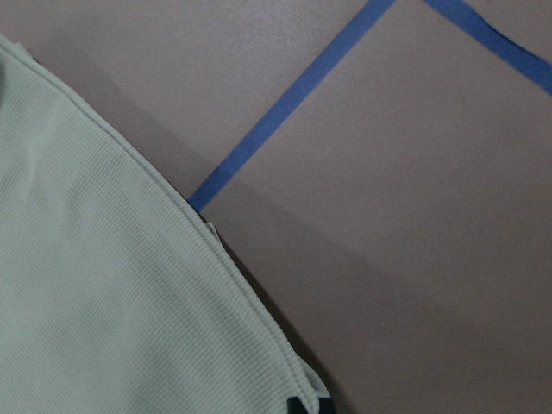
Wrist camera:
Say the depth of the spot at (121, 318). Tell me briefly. It's 8.0 inches away.
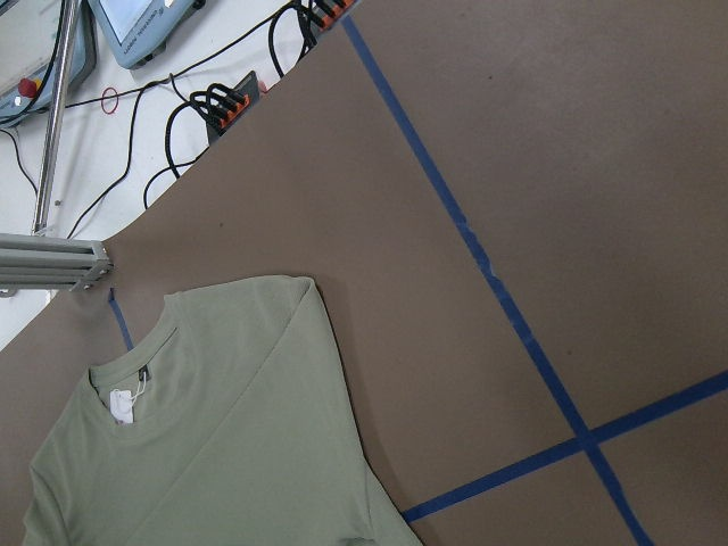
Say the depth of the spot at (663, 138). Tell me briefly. It's 13.7 inches away.
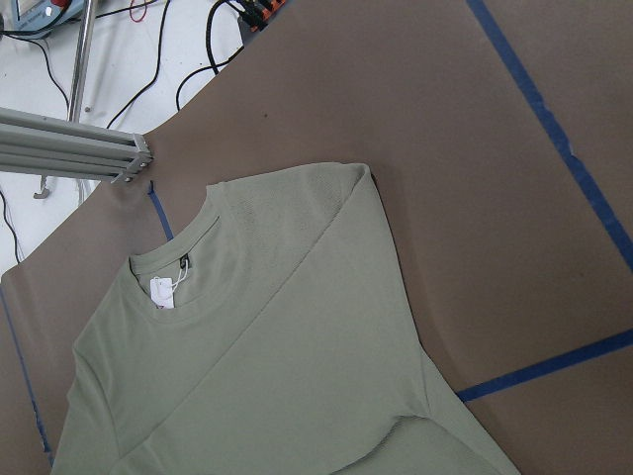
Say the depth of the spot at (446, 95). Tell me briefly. It's 15.0 inches away.
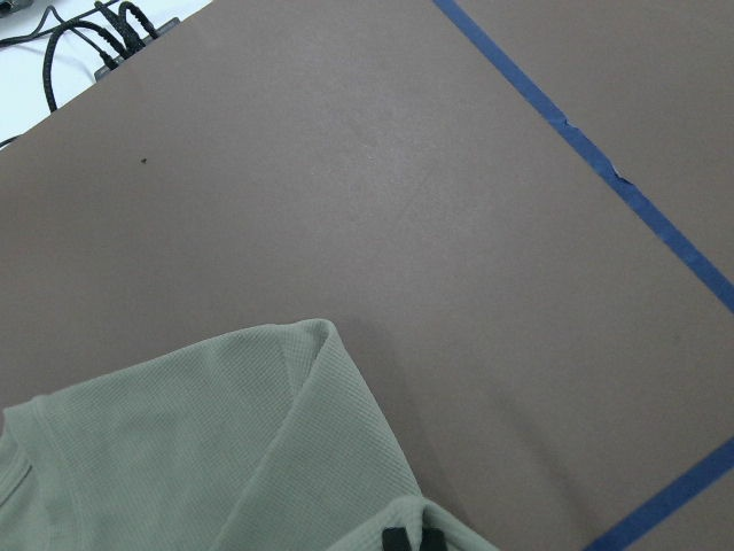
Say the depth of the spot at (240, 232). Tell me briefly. It's 12.4 inches away.
